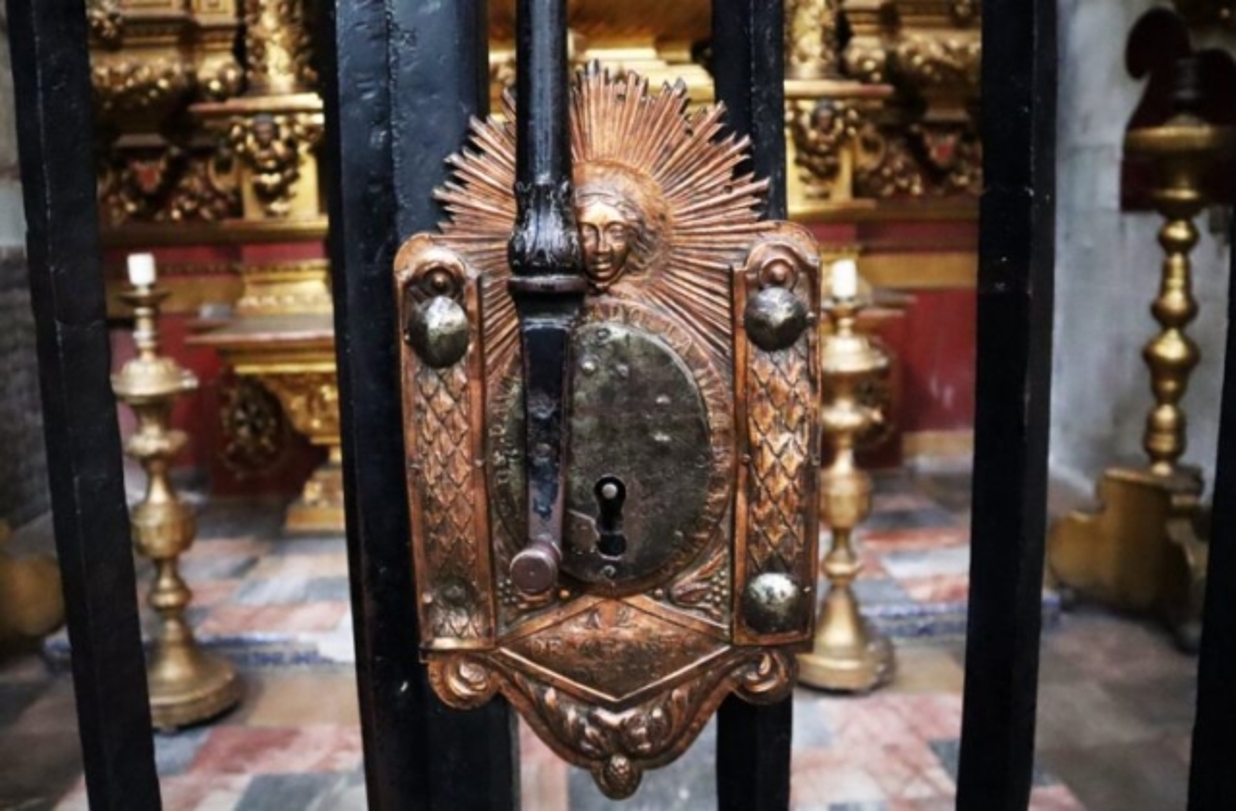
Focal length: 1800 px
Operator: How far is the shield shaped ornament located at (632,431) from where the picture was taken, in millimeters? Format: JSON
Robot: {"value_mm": 910}
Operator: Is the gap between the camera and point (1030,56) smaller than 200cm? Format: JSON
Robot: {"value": true}
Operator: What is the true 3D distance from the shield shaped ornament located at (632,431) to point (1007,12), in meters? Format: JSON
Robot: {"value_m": 0.279}
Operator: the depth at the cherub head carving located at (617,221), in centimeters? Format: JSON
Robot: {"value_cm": 88.5}
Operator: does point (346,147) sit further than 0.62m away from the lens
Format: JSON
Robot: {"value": true}
